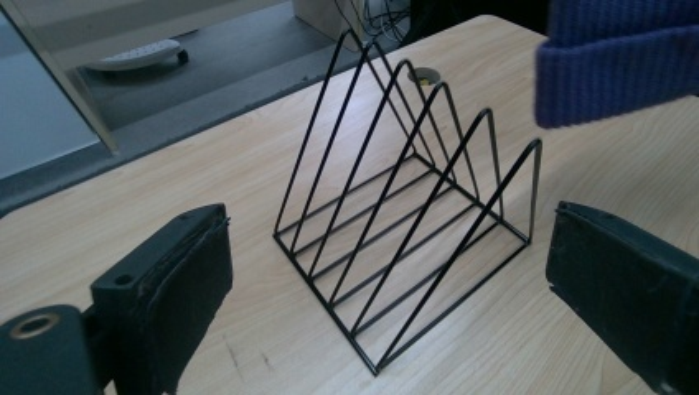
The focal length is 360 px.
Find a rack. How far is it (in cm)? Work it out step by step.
Location: (391, 219)
Endpoints: (296, 159), (491, 277)
Apparent size = √((491 - 296)² + (277 - 159)²) = 228 px
Real size ≈ 24.2 cm
Distance from the camera = focal length × real size / apparent size = 360 × 24.2 / 228 = 38.2 cm
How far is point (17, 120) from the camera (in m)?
1.06
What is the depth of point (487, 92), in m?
0.50
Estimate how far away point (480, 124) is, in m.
0.46
